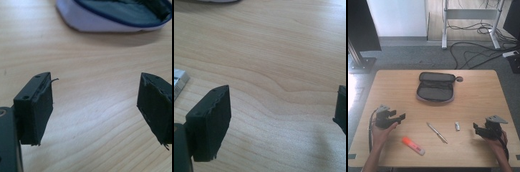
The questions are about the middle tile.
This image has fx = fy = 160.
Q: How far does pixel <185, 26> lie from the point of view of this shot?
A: 8.5 inches
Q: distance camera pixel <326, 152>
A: 4.4 inches
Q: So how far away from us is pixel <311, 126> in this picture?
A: 4.8 inches
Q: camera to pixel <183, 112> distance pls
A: 5.6 inches
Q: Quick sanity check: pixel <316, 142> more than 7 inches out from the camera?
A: no
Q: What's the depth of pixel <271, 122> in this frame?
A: 5.0 inches
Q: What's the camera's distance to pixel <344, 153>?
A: 4.3 inches
